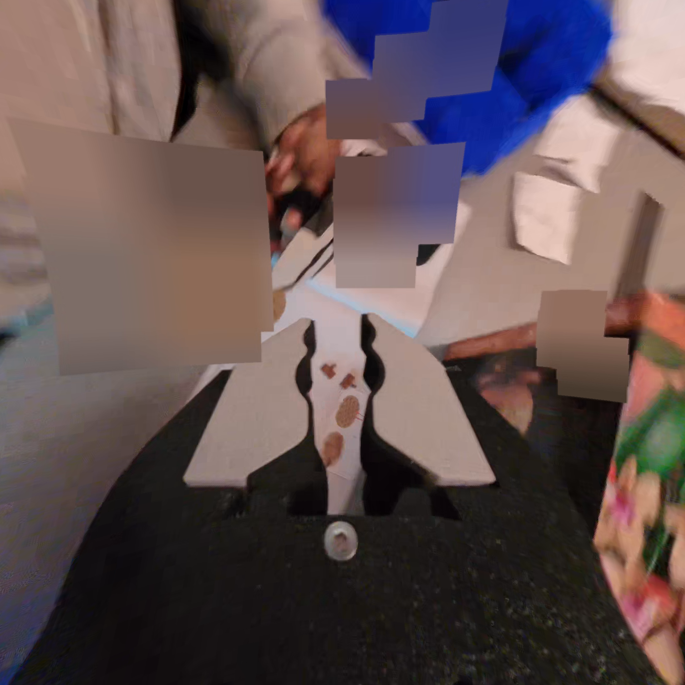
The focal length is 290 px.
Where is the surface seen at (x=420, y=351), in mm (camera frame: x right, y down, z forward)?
(28, 3, 102)

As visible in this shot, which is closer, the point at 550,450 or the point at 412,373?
the point at 412,373

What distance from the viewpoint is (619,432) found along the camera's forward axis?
0.437ft

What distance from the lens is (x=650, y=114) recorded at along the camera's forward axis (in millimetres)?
442

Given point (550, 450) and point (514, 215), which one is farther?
point (514, 215)

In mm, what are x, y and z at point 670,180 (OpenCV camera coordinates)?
(526, -259, 461)

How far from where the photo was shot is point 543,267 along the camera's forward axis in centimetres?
38.1

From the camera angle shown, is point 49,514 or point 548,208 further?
point 548,208

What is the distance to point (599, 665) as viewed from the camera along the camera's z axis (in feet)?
0.12

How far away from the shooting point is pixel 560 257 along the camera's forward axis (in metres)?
0.39

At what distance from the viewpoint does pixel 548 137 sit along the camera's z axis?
40.9cm

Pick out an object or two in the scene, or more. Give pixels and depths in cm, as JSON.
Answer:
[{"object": "instruction sheet", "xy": [335, 426], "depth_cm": 29.3}]

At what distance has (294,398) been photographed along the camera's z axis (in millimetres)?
83

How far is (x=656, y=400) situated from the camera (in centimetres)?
14.0

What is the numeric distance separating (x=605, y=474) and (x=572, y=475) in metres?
0.01

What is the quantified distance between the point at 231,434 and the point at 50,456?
0.28 m

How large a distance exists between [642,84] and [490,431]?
63.1 cm

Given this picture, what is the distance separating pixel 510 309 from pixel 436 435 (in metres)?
0.35
